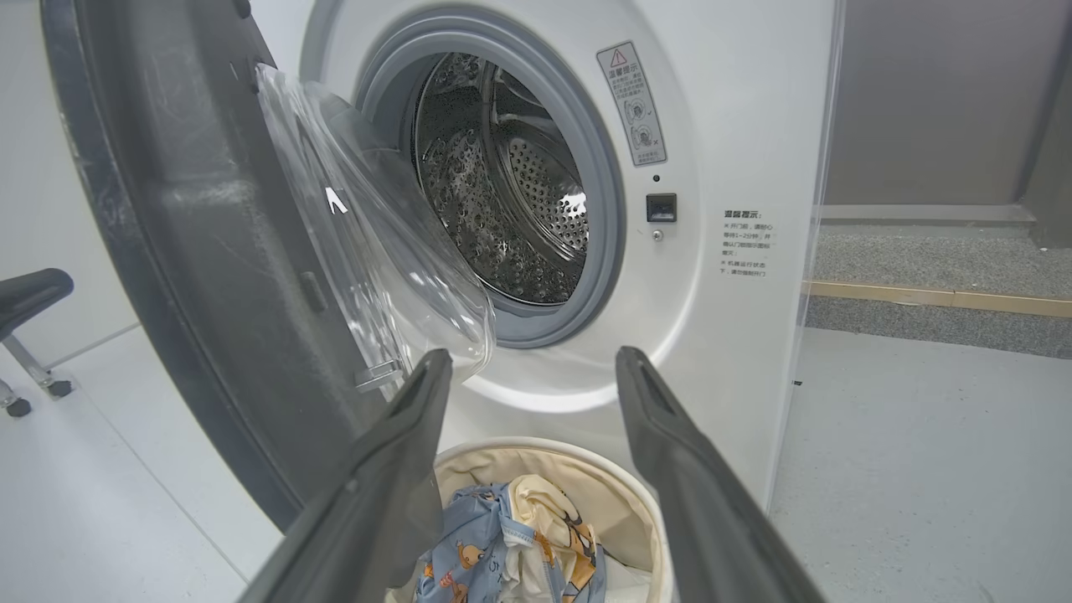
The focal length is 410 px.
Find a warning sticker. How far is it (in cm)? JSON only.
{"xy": [620, 61], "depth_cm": 28.2}
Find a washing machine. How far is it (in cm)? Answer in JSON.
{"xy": [605, 126], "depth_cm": 31.1}
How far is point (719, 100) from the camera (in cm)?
24.7
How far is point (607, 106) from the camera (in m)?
0.301
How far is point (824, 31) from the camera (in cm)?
20.7
